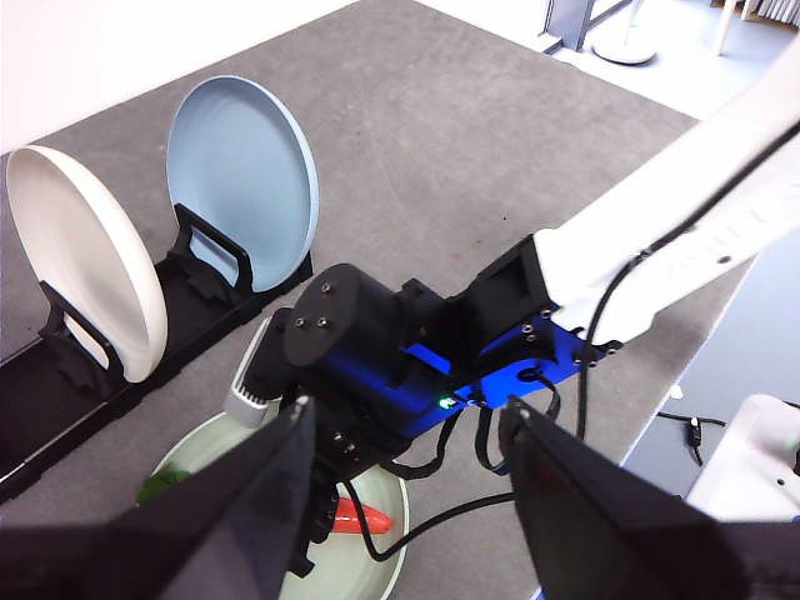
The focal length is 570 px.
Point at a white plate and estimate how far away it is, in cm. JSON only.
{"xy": [81, 243], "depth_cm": 49.2}
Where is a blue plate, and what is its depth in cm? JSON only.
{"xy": [240, 163], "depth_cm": 56.4}
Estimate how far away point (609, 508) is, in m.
0.083
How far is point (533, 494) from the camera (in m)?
0.109
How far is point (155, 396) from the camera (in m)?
0.514
